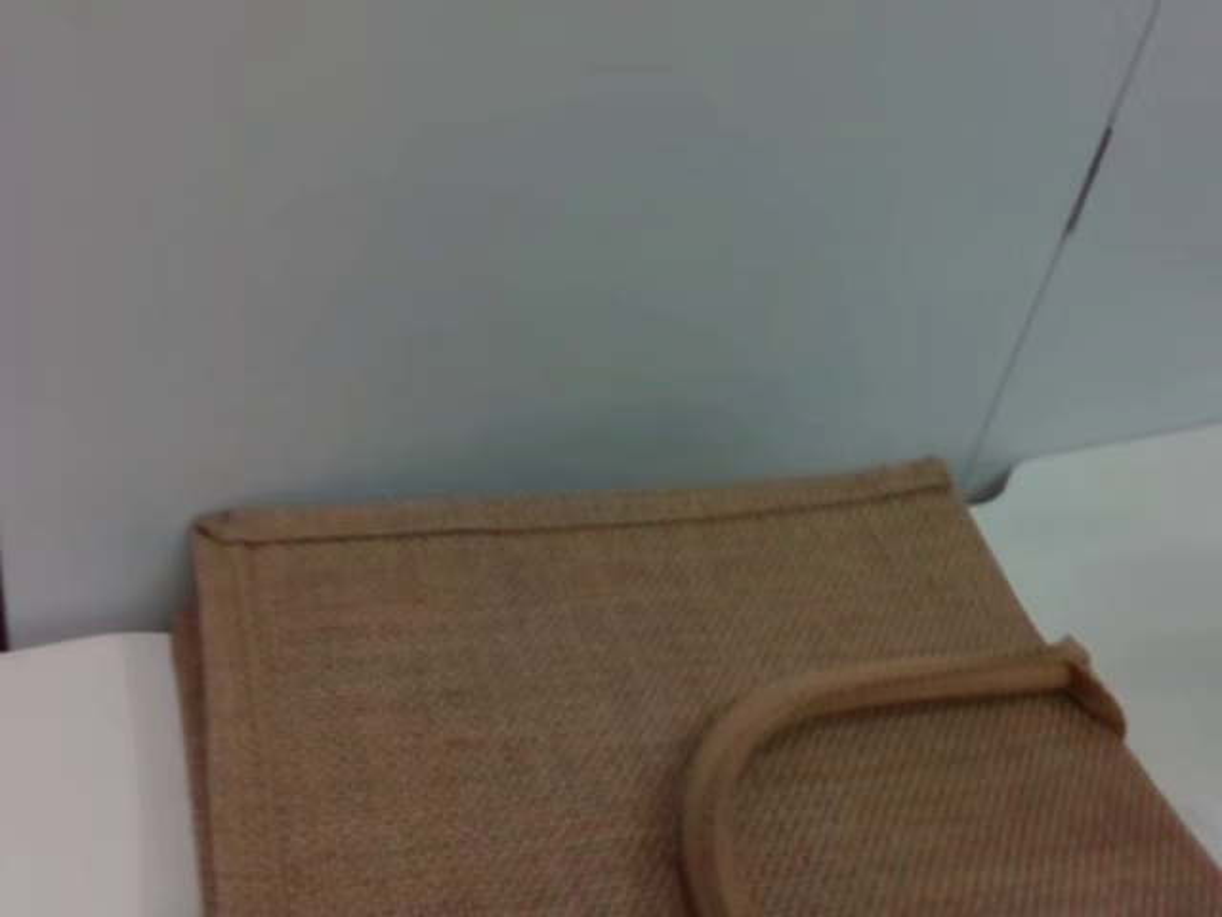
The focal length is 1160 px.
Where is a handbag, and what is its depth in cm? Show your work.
Pixel: (575, 669)
Edges: (182, 688), (1106, 688)
Size in pixels = 1106 - 182 = 924 px
Real size ≈ 26.4 cm
Distance from the camera = focal length * real size / size in pixels = 1160 * 26.4 / 924 = 33.1 cm
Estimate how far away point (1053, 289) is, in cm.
48.4
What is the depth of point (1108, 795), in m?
0.327
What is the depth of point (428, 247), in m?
0.333
